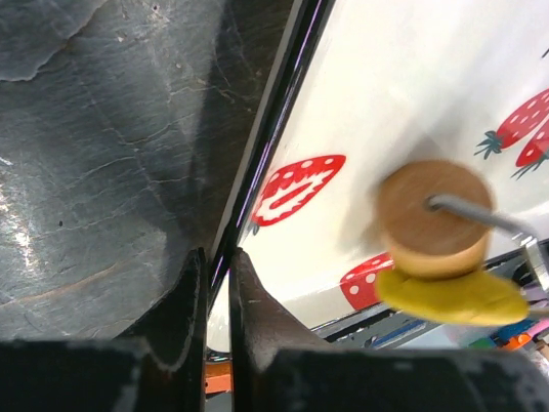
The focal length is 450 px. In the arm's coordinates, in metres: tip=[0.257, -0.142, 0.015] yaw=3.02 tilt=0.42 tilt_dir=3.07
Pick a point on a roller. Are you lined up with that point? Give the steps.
Roller: pixel (437, 218)
Where the gripper would land: (208, 234)
Gap right in the image: about 0.082 m
Gap up in the image: about -0.005 m (as if seen from straight overhead; perspective puts the point's pixel above the landing spot)
Image right, in the arm's axes = (cos(yaw), sin(yaw)) = (cos(3.02), sin(3.02)) = (-0.993, 0.121)
Image up, in the arm's axes = (-sin(yaw), cos(yaw)) = (-0.121, -0.993)
Move = gap right * image right + gap up * image up = 0.082 * (-0.993, 0.121) + (-0.005) * (-0.121, -0.993) = (-0.081, 0.015) m
Goal = tip + move = (0.257, -0.142) + (-0.081, 0.015) = (0.176, -0.127) m
Length of the move = sqrt((-0.081)^2 + 0.015^2) = 0.082 m
Lined up (within 0.02 m)? 0.082 >= 0.02, so no
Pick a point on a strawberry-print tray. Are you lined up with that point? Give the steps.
Strawberry-print tray: pixel (467, 59)
Where the gripper would land: (208, 234)
Gap right in the image: about 0.091 m
Gap up in the image: about 0.046 m
Image right, in the arm's axes = (cos(yaw), sin(yaw)) = (cos(3.02), sin(3.02)) = (-0.993, 0.121)
Image up, in the arm's axes = (-sin(yaw), cos(yaw)) = (-0.121, -0.993)
Move = gap right * image right + gap up * image up = 0.091 * (-0.993, 0.121) + 0.046 * (-0.121, -0.993) = (-0.096, -0.035) m
Goal = tip + move = (0.257, -0.142) + (-0.096, -0.035) = (0.161, -0.177) m
Length of the move = sqrt((-0.096)^2 + (-0.035)^2) = 0.102 m
Lined up (within 0.02 m)? 0.102 >= 0.02, so no
